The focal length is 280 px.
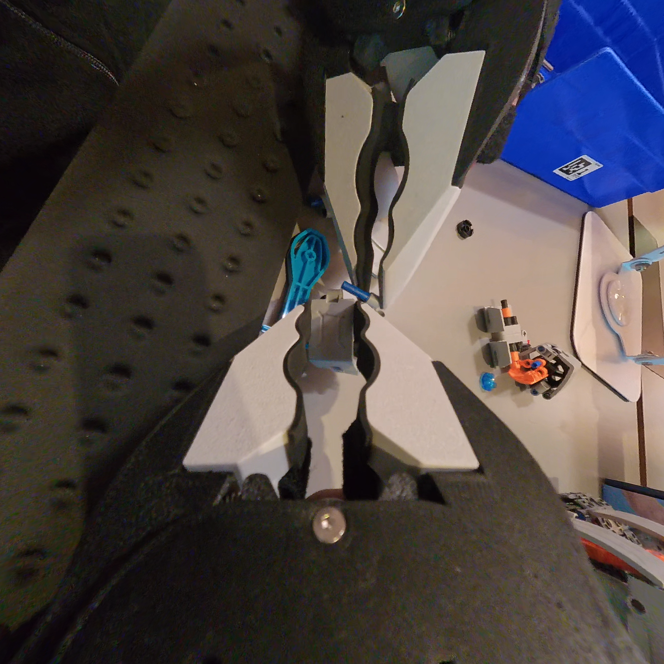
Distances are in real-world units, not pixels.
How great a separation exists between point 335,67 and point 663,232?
29.06 inches

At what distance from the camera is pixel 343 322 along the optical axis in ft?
0.476

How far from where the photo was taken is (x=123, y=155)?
0.125 meters

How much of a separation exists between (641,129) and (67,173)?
431mm

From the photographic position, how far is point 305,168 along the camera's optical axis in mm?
170

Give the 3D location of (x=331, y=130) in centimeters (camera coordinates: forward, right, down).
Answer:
(12.9, 0.0, -9.3)

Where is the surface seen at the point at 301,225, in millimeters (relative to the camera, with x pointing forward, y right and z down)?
(183, -20, -70)

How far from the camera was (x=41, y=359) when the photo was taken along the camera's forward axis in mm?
104

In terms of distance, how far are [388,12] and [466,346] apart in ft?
0.692

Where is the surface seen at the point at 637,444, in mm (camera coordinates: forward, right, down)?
(356, 391, 144)

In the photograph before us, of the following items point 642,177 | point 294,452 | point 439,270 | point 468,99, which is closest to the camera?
point 294,452

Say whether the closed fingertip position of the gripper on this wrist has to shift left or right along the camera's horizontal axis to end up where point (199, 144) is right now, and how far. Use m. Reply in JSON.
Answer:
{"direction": "left", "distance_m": 0.067}

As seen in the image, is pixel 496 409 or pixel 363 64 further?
pixel 496 409

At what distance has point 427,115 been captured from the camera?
108 millimetres

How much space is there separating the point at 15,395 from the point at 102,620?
0.102 metres

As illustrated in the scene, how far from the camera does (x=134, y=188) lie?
0.411 ft

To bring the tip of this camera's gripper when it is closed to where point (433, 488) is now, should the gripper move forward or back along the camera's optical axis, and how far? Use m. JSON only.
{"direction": "back", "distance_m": 0.092}

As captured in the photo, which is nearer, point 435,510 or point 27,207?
point 435,510

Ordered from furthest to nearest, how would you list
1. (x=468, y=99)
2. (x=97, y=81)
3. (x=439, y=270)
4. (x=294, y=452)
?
(x=439, y=270) → (x=97, y=81) → (x=468, y=99) → (x=294, y=452)

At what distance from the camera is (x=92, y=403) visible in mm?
109

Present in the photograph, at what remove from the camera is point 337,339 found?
0.145 metres

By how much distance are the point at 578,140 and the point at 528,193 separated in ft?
0.193

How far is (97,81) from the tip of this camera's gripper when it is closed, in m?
0.179

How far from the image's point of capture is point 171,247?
12.9 cm

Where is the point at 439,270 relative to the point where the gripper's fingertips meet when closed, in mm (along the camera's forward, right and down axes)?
(85, 91, -37)

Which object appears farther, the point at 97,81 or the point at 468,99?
the point at 97,81

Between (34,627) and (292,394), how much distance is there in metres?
0.120
